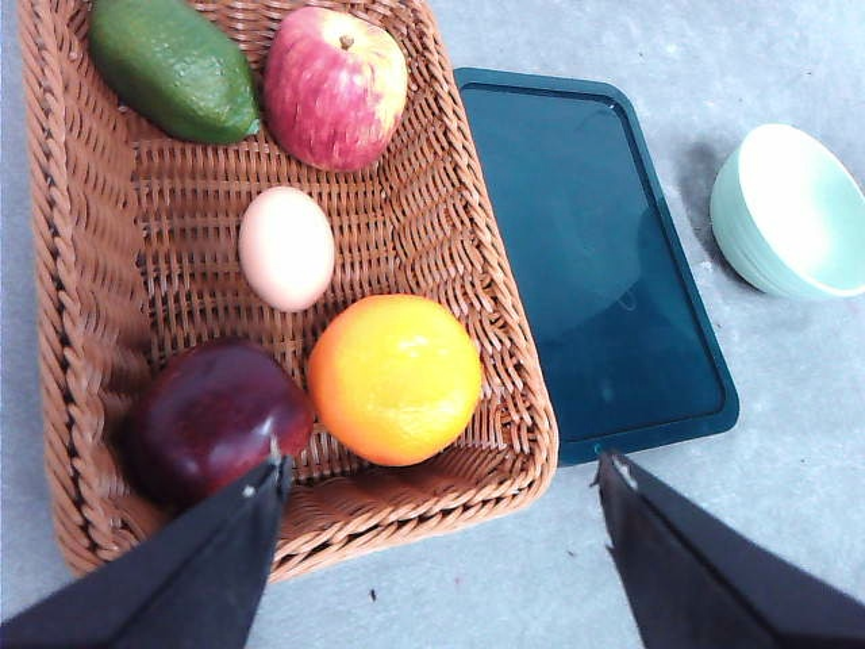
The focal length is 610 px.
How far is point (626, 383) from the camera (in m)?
0.388
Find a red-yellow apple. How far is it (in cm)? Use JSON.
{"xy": [335, 87], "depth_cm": 28.6}
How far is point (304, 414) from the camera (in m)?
0.245
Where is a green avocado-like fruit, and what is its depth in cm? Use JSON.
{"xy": [175, 64], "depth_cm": 27.6}
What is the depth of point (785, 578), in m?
0.080
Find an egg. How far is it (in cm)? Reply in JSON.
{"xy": [287, 249], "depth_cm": 27.8}
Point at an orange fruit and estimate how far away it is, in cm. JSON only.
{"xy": [393, 377], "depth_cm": 25.3}
